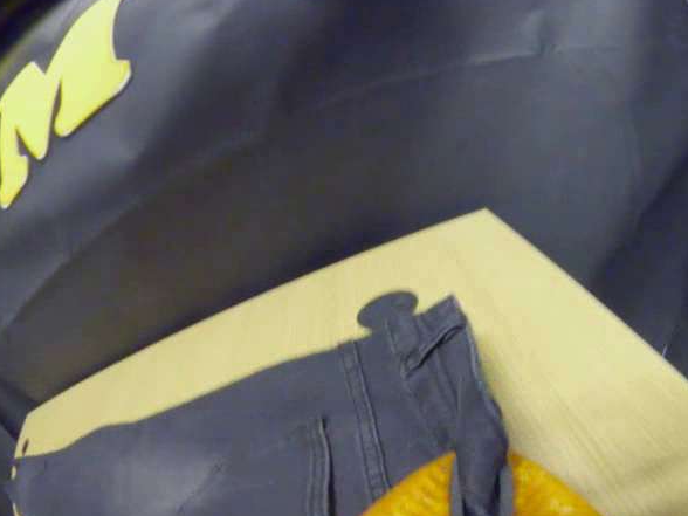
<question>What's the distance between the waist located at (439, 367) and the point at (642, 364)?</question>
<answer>11.1 centimetres</answer>
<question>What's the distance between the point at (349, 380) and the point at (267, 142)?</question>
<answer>30.7 centimetres</answer>
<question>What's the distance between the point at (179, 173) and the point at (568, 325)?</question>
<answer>43.5 centimetres</answer>
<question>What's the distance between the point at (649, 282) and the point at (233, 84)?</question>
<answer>68.4 centimetres</answer>
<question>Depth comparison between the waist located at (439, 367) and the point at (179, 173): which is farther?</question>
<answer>the point at (179, 173)</answer>
